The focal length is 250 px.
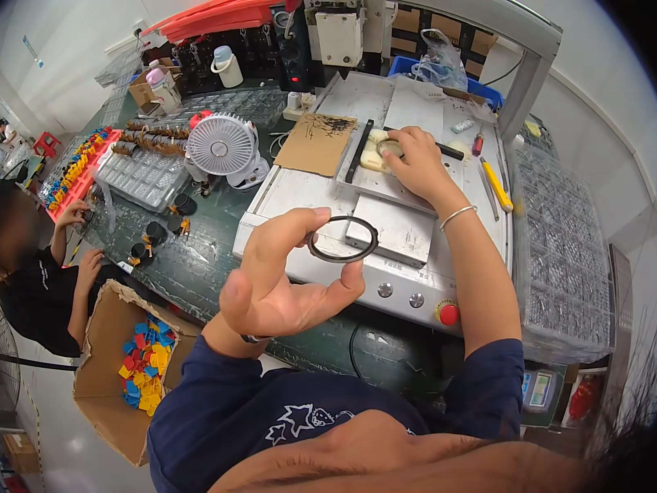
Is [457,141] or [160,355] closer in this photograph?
[457,141]

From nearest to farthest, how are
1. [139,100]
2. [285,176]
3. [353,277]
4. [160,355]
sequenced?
1. [353,277]
2. [285,176]
3. [160,355]
4. [139,100]

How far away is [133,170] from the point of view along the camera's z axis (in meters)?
0.606

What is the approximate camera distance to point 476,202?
399mm

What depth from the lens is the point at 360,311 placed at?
0.463m

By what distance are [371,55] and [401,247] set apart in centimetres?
71.3

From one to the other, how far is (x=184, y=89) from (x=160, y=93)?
0.211 metres

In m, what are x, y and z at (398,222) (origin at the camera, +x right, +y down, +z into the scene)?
(0.102, -0.035, 0.356)

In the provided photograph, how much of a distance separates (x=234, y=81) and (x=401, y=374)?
110.2cm

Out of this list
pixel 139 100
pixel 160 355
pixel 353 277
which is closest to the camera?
pixel 353 277

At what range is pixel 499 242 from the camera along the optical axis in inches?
14.46

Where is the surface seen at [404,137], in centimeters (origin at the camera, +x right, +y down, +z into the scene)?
(11.6, -16.0, 33.8)

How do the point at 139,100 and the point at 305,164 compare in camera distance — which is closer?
the point at 305,164

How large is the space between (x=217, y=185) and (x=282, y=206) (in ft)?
0.972

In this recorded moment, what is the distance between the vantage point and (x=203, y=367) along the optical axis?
26.1cm

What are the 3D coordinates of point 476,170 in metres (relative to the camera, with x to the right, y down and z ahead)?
(0.299, -0.153, 0.428)

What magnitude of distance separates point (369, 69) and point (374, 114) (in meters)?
0.377

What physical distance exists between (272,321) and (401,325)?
0.386 meters

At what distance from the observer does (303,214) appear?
141 millimetres

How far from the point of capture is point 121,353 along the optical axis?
50.7cm

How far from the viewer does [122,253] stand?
1.742ft

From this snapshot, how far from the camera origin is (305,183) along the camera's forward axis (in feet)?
1.356

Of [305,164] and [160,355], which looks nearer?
[305,164]
